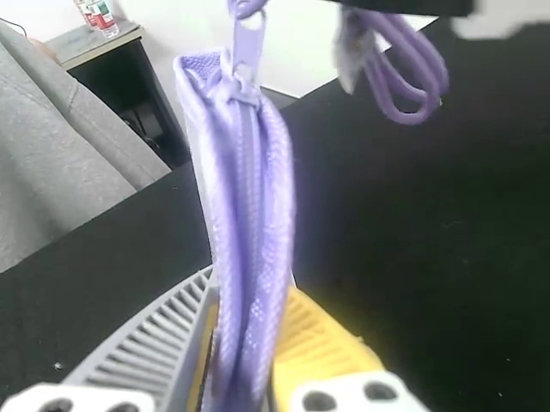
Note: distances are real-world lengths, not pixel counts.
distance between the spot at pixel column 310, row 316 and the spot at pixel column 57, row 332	12 inches.
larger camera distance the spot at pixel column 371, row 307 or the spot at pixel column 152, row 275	The spot at pixel column 152, row 275.
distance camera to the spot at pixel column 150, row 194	17 inches.
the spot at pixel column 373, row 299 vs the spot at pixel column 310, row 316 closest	The spot at pixel column 310, row 316.
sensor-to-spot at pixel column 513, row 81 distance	15 inches.
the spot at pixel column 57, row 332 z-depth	13 inches.
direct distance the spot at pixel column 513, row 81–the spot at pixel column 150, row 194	15 inches.
